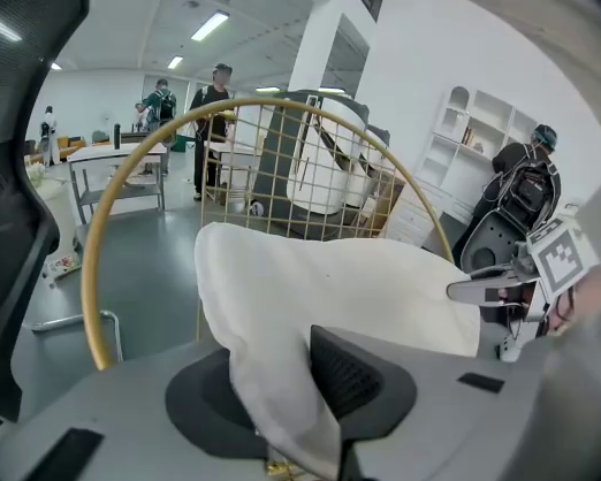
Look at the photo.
For this image, determine the depth of the point at (309, 121).
104 cm
Say the depth of the point at (441, 155).
145 cm
How do the point at (405, 100) and the point at (288, 139) compare, which is closer to the camera?
the point at (288, 139)
Quick one: depth of the point at (358, 94)?
186 cm
If I'm looking through this camera, how far away is the point at (175, 294)?
68 cm
From this vantage point, how far off is the point at (430, 173)?
158 cm
I'm wondering how far the point at (405, 100) is from the point at (288, 139).
162 cm
